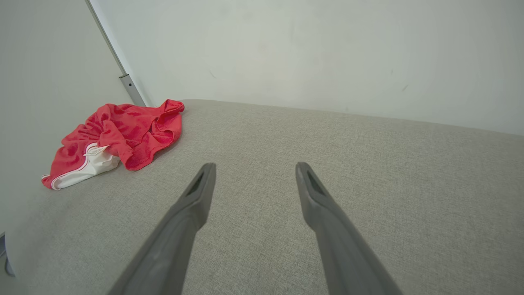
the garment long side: 25.0 cm
